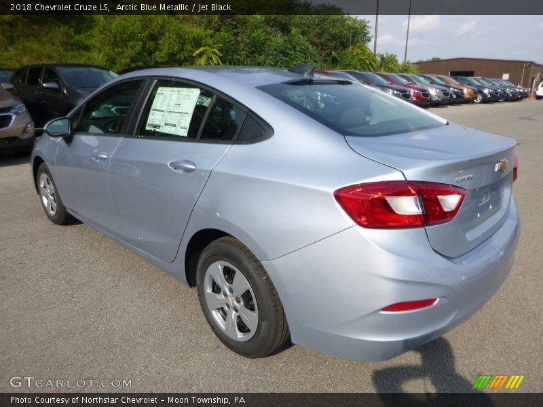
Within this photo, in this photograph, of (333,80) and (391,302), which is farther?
(333,80)

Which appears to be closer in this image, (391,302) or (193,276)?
(391,302)

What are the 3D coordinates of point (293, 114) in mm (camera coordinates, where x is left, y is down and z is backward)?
(-116, -466, -2303)

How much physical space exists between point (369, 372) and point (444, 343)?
553 millimetres

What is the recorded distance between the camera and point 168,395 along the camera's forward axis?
88.4 inches

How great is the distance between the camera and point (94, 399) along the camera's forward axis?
87.4 inches

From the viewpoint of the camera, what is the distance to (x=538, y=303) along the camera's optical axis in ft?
10.0

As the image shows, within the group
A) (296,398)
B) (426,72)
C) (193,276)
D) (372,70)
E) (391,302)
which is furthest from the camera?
(426,72)

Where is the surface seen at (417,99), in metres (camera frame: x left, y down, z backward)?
(-6.25, -4.46, -18.70)

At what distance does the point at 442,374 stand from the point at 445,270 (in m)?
0.77

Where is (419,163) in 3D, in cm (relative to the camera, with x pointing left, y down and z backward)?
(-65, -17, -193)

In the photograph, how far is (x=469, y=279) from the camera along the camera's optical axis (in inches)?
79.8

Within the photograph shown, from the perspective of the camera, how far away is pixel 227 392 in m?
2.26

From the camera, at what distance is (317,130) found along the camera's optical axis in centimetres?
219

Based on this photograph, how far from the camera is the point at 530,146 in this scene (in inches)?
391

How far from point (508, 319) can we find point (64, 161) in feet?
12.1

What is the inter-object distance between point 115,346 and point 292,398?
111 cm

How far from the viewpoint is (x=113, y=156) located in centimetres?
315

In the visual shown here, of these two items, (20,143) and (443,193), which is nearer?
(443,193)

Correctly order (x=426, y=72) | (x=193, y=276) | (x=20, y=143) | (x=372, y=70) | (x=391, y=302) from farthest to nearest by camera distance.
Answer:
(x=426, y=72)
(x=372, y=70)
(x=20, y=143)
(x=193, y=276)
(x=391, y=302)

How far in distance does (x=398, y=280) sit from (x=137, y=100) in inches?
88.5

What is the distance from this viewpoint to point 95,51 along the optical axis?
19562 mm

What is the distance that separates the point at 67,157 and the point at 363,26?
4439 centimetres
